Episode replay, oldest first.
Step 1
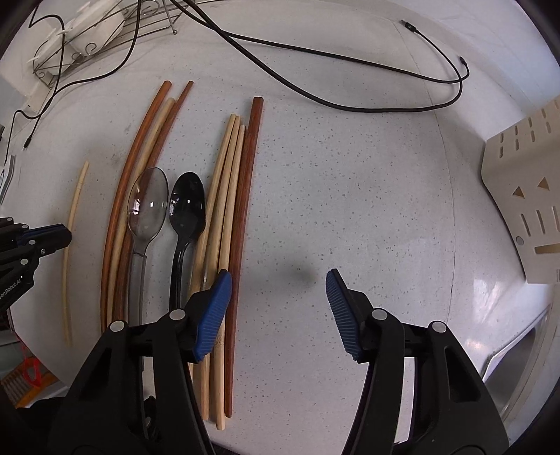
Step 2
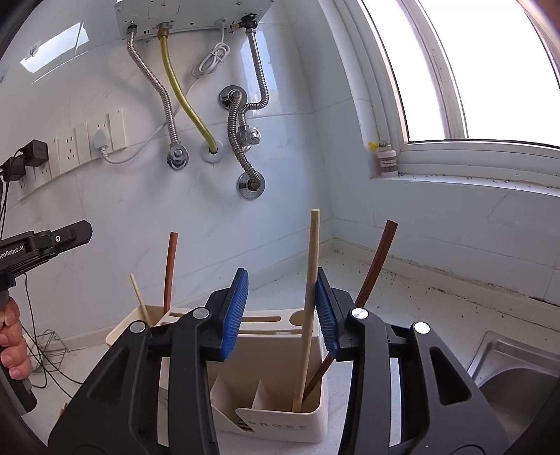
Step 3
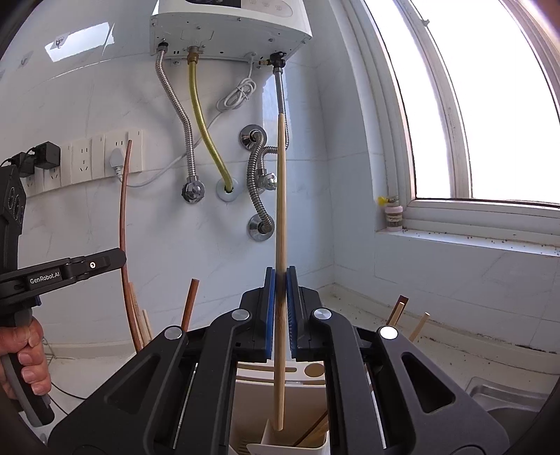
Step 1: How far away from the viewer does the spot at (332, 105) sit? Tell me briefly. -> Depth: 14.6 cm.
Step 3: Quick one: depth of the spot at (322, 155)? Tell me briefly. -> Maybe 56.9 cm.
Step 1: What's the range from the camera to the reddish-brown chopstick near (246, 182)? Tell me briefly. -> Roughly 13.9 cm from the viewpoint.
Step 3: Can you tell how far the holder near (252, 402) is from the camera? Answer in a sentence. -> It's about 15.0 cm away.
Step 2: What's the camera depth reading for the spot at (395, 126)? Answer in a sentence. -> It's about 40.9 cm away.
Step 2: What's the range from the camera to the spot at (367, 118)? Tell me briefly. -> Looks like 42.4 cm.
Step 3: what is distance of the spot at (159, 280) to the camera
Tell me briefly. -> 39.5 cm or so.
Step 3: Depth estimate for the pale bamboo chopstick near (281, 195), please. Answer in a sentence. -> The depth is 13.6 cm.
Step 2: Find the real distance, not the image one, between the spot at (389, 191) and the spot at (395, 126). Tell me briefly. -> About 15.9 cm.
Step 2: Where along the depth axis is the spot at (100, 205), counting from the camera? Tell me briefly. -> Close to 33.0 cm.
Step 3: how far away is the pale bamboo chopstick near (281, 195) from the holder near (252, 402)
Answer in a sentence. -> My estimate is 19.1 cm.
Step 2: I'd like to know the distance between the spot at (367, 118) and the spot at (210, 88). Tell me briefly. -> 36.2 cm
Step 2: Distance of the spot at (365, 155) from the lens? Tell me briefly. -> About 43.8 cm.
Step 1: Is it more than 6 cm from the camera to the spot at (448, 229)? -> Yes
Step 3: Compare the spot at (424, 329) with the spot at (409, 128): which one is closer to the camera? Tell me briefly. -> The spot at (424, 329), it seems.
